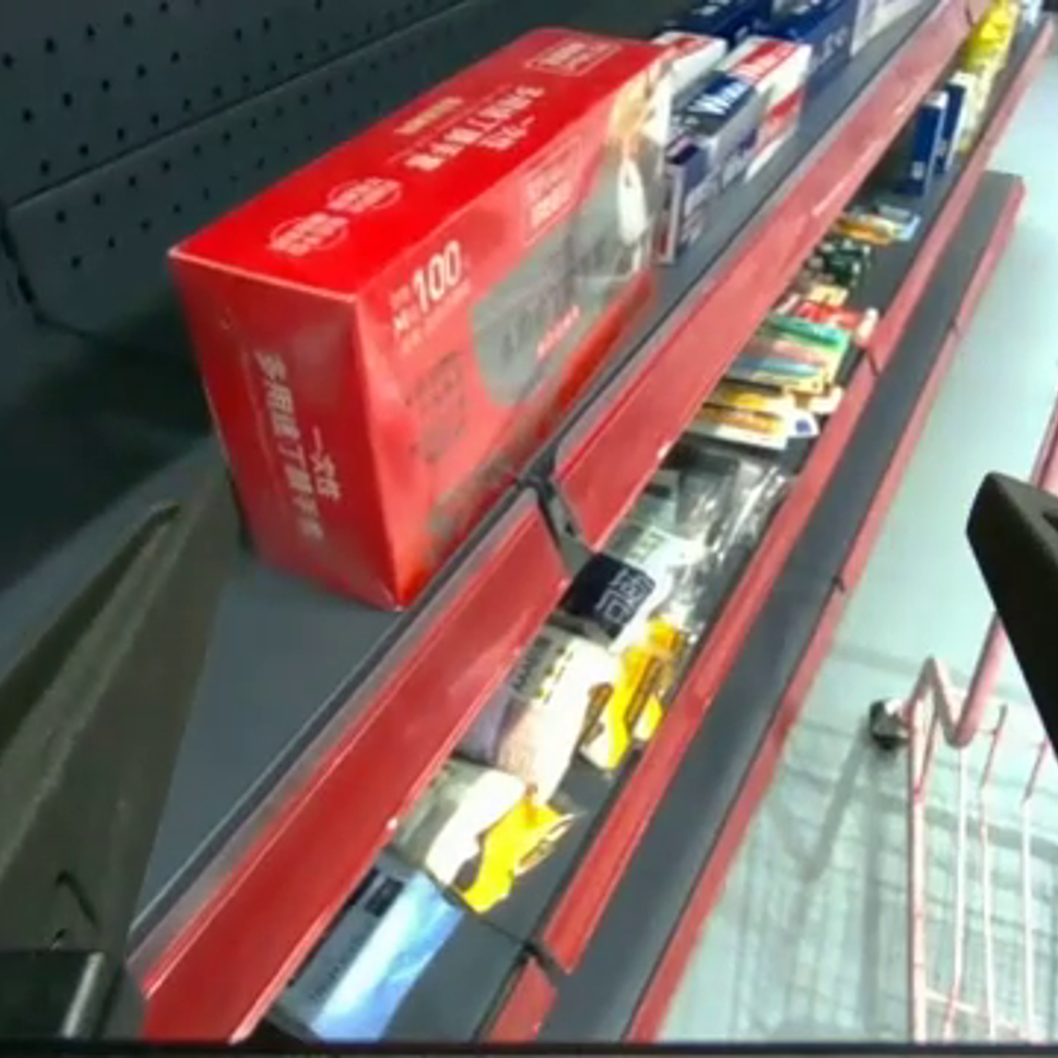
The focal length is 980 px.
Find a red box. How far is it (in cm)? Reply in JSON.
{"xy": [409, 292], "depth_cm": 27.1}
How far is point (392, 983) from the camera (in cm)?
62.3
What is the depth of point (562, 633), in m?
0.745
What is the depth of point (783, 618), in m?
1.324
